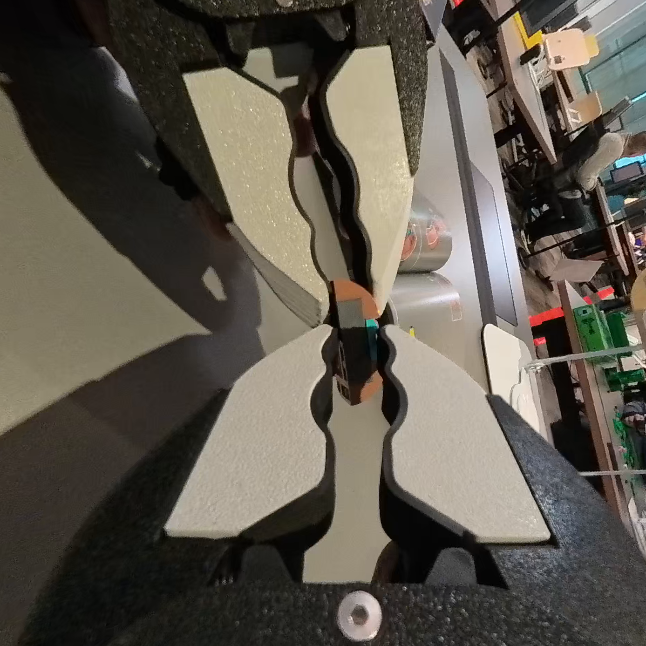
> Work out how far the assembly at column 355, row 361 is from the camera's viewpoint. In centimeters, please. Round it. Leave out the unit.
14
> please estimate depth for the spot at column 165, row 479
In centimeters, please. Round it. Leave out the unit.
7
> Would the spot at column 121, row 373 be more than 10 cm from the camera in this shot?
Yes.
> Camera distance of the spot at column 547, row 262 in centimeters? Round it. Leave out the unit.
442
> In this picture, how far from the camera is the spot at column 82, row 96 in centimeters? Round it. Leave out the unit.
19
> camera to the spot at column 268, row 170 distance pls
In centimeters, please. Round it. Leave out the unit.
13
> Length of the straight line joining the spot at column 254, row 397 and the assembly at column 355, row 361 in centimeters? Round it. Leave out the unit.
5
